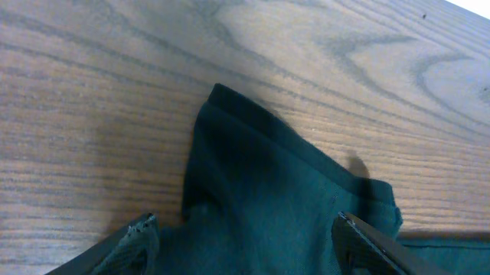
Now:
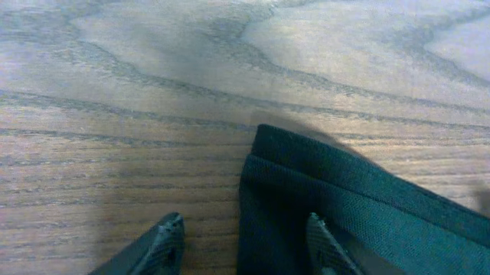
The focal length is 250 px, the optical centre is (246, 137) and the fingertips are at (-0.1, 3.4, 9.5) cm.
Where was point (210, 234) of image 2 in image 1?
[169, 152]
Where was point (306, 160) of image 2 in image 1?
[247, 114]
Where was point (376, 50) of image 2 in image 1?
[312, 48]
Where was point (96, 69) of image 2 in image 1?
[94, 13]
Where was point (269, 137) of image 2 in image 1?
[222, 94]
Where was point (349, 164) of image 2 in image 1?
[275, 124]
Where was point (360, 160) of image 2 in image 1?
[283, 123]
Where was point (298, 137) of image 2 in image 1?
[244, 98]
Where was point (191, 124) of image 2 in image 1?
[166, 73]
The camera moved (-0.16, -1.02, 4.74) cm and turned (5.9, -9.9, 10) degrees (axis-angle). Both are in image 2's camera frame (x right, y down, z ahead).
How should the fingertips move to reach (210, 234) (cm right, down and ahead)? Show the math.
Same point in image 1: (169, 152)
Lens distortion: small
With the camera's turn undone = (169, 152) rotated by (-5.9, 9.9, -10) degrees = (219, 186)
Disparity in y = 186 - 234 = -48 px
Pixels from centre = 186 - 137 = 49 px
Depth = (focal length · move down - pixels from centre · move ahead) / disparity = (250 · (-1.02) - 49 · 4.74) / (-48) = (-255 - 232.26) / (-48) = -487.26 / (-48) = 10.2 cm
Right of the camera = (x - centre x) · depth / focal length = (210 - 246) · 10.2 / 250 = -1.5 cm
Down from the camera = (y - centre y) · depth / focal length = (234 - 137) · 10.2 / 250 = 4.0 cm
Offset = (right, down, depth) - fingertips = (-1.5, 4.0, 10.2) - (-0.1, 3.4, 9.5) = (-1.4, 0.6, 0.7) cm
Is that point where the fingertips would close? yes
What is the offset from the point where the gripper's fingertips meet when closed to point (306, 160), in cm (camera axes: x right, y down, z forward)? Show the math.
Same point in image 1: (247, 114)
Lens distortion: small
With the camera's turn undone = (247, 114) rotated by (-5.9, 9.9, -10) degrees = (289, 136)
Disparity in y = 136 - 160 = -24 px
Pixels from centre = 136 - 137 = -1 px
Depth = (focal length · move down - pixels from centre · move ahead) / disparity = (250 · (-1.02) - (-1) · 4.74) / (-24) = (-255 - (-4.74)) / (-24) = -250.26 / (-24) = 10.4 cm
Right of the camera = (x - centre x) · depth / focal length = (306 - 246) · 10.4 / 250 = 2.5 cm
Down from the camera = (y - centre y) · depth / focal length = (160 - 137) · 10.4 / 250 = 1.0 cm
Offset = (right, down, depth) - fingertips = (2.5, 1.0, 10.4) - (-0.1, 3.4, 9.5) = (2.6, -2.4, 0.9) cm
Is that point where the fingertips would close? no
